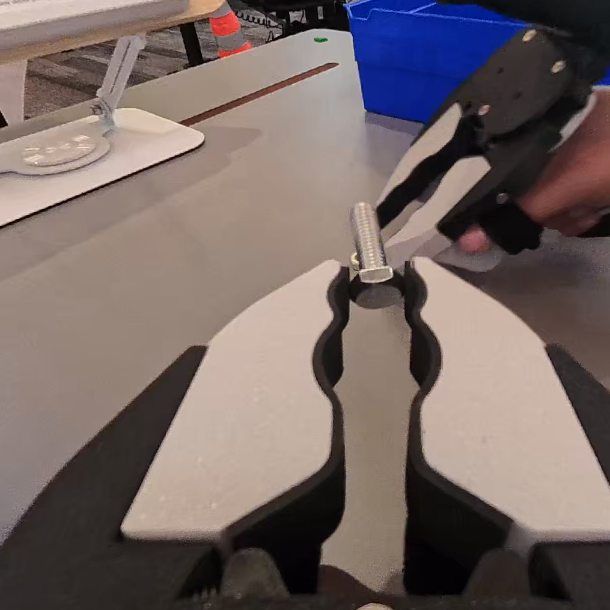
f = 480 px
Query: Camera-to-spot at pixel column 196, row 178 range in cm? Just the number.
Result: 44.3
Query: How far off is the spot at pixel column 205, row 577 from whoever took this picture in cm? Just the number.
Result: 6.4
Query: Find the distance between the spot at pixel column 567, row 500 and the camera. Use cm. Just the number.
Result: 6.1
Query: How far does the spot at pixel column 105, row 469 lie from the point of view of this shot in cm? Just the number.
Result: 7.7
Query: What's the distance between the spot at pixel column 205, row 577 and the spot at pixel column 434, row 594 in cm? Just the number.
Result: 13.7
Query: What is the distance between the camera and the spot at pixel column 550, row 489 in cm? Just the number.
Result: 6.3
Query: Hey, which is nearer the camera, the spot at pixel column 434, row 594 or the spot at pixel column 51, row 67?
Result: spot at pixel column 434, row 594
